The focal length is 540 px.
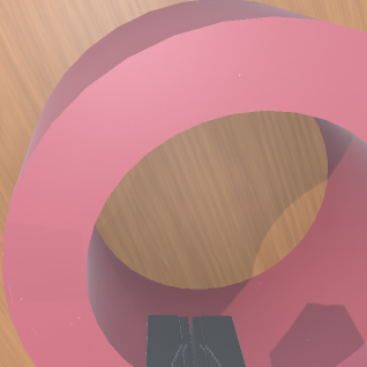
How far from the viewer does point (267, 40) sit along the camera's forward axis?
0.106 meters

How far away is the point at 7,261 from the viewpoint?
4.57 inches

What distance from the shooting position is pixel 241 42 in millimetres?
105

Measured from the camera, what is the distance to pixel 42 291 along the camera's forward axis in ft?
0.395

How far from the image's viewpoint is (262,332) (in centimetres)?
16.2

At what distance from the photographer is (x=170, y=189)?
16.8 cm
